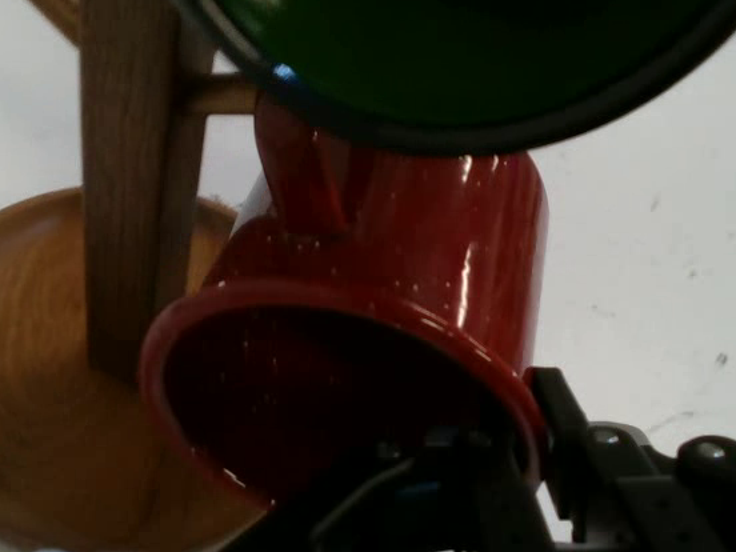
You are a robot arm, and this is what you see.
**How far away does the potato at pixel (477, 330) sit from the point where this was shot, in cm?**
not in this picture

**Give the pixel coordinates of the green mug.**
(480, 36)

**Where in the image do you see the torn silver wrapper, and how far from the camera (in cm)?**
torn silver wrapper not visible

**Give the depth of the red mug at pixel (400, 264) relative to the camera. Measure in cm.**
15.3cm

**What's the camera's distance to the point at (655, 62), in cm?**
11.4cm

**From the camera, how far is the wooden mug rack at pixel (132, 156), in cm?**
18.9cm

